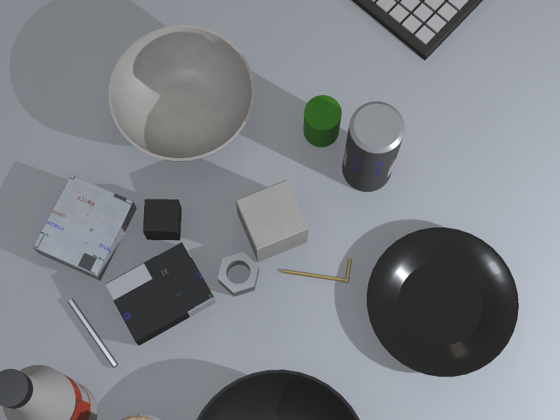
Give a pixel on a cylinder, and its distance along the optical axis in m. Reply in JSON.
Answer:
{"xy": [322, 120], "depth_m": 1.058}

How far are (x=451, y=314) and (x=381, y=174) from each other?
0.162 meters

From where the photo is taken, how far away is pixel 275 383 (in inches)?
39.77

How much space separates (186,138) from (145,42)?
0.112 meters

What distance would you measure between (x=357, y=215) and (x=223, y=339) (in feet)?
0.631

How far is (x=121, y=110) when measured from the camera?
1087mm

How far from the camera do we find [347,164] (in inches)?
41.23

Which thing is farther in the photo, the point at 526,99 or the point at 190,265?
the point at 526,99

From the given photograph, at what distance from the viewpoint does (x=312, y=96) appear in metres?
1.124

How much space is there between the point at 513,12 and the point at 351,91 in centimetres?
20.7

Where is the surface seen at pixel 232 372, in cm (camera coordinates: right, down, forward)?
(-4.9, 16.5, 104.1)

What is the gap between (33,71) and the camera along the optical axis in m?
1.133

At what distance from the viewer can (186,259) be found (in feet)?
3.430

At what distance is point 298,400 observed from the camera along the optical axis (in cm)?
101.7

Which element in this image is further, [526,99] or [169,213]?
[526,99]

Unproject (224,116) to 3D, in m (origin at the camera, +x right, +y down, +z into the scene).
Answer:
(-0.060, -0.102, 1.110)

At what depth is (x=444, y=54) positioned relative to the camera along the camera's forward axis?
3.730ft
